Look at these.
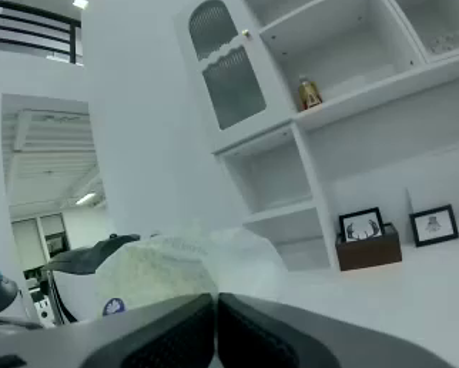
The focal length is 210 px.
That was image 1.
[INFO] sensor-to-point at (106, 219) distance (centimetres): 548
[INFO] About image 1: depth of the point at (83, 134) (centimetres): 260
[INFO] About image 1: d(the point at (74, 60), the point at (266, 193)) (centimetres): 252
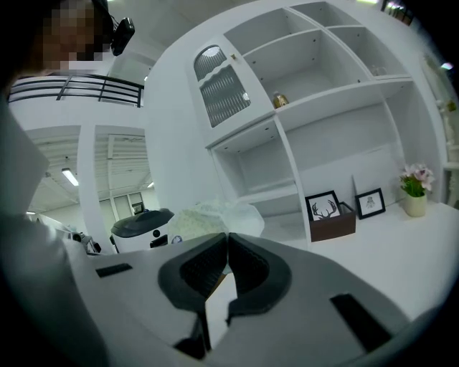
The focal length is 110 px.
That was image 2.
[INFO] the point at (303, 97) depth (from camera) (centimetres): 40
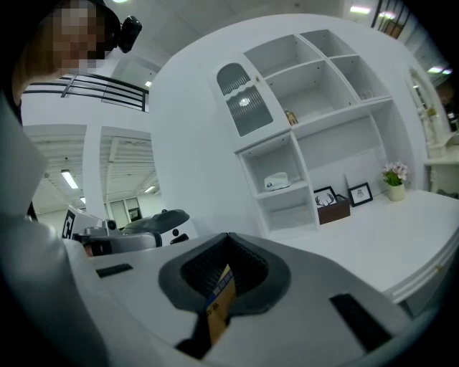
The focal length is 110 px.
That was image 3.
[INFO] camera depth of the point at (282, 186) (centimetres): 50
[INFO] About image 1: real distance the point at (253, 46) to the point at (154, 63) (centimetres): 90
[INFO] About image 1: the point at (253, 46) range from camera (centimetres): 64
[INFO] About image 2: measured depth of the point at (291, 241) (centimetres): 40
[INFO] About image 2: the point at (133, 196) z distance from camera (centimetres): 491
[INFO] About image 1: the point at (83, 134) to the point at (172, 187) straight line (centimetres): 228
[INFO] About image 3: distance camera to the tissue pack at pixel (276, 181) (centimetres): 52
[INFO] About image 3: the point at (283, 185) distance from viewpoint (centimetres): 49
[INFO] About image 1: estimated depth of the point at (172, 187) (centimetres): 125
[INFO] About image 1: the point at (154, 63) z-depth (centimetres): 125
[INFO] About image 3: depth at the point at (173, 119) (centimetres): 117
